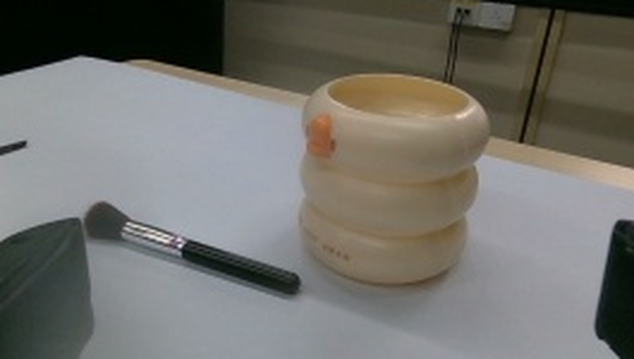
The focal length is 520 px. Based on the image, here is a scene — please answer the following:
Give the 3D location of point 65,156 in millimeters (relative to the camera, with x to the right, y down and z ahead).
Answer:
(-210, -19, 426)

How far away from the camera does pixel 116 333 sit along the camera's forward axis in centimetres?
24.9

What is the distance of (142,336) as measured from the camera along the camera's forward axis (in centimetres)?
24.9

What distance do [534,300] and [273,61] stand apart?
1.638 m

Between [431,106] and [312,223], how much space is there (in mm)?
99

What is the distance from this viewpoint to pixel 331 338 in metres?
0.255

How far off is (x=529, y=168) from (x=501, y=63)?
1128mm

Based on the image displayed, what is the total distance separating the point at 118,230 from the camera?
1.031ft

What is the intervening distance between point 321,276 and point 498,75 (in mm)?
1345

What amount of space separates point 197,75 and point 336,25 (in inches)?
40.31

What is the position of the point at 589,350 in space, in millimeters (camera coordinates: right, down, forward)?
(134, 84, 256)

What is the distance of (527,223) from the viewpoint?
0.365 meters

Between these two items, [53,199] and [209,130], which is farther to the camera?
[209,130]

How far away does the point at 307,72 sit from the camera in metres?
1.786

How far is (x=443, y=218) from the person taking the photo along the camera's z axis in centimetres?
27.7

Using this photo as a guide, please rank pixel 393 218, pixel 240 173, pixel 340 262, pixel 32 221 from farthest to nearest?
pixel 240 173 > pixel 32 221 > pixel 340 262 > pixel 393 218

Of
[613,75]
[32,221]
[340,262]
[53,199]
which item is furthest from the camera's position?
[613,75]

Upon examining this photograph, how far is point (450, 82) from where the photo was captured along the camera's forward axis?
1.562 meters

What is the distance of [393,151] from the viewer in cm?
25.2

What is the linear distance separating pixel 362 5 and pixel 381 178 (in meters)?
1.448

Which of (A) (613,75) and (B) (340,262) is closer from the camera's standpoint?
(B) (340,262)

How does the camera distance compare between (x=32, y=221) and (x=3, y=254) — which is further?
(x=32, y=221)

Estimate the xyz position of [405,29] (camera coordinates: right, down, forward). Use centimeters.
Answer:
(26.0, -44.2, 156.9)
